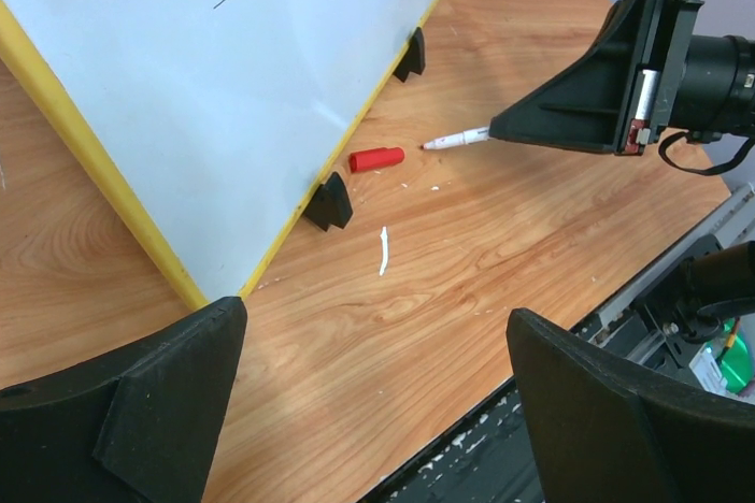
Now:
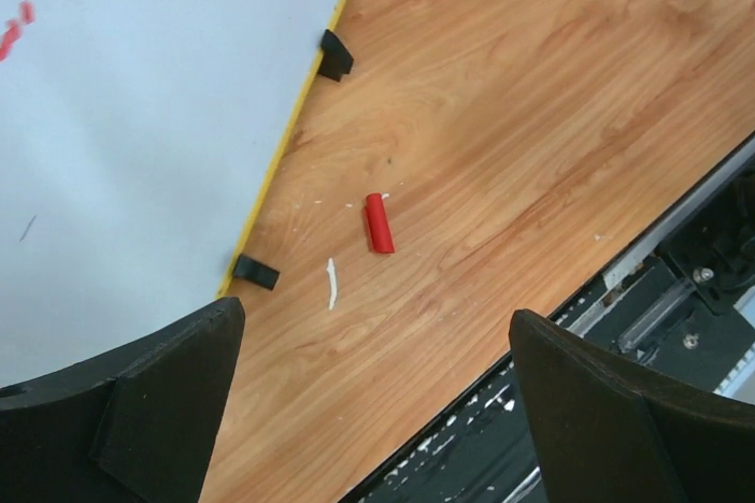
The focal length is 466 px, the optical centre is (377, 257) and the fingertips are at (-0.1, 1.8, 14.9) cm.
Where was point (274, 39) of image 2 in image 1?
[391, 5]
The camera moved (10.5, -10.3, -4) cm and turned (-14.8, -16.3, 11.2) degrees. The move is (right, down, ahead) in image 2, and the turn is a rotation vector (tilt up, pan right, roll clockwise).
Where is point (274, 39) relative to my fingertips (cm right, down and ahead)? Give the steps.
Same point in image 1: (391, 5)
Lens distortion: small
With the camera's turn undone = (391, 5) rotated by (14.8, 16.3, -11.2) degrees = (469, -208)
Shift in y = -208 - 39 = -247 px
Pixels from centre = -208 - 257 = -465 px
Depth = (focal length * move down - pixels from centre * move ahead) / shift = (466 * (-10.3) - (-465) * (-4)) / (-247) = (-4799.8 - 1860) / (-247) = -6659.8 / (-247) = 27.0 cm
Right of the camera ~ -6.0 cm
Down from the camera ~ -12.8 cm
From the fingertips = (right, down, depth) - fingertips = (-6.0, -12.8, 27.0) - (-0.1, 1.8, 14.9) = (-5.9, -14.6, 12.1) cm
Between the fingers? no
